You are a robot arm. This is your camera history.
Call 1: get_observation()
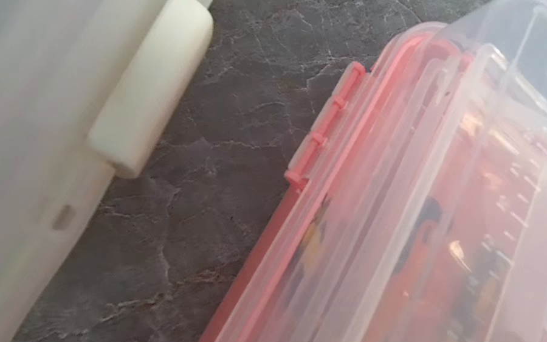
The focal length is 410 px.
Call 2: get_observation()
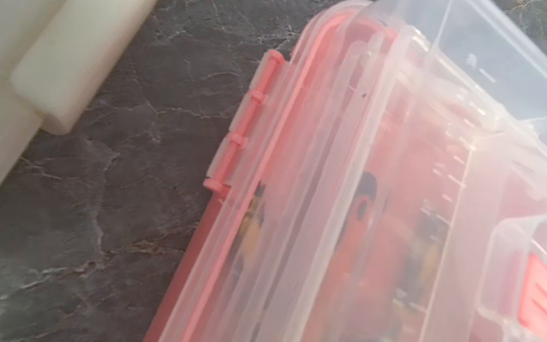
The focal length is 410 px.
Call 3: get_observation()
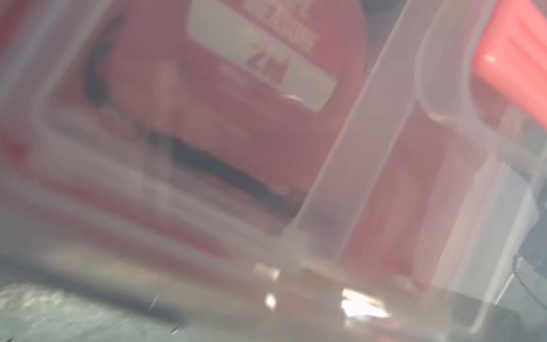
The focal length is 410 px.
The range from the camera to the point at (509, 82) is 0.078 meters.
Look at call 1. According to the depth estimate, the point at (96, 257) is 0.187 meters from the camera.
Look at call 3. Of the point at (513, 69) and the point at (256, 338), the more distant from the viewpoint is the point at (256, 338).
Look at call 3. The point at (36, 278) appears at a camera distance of 0.166 meters.
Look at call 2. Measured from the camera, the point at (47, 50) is 0.106 meters away.
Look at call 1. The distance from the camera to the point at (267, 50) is 0.213 meters.
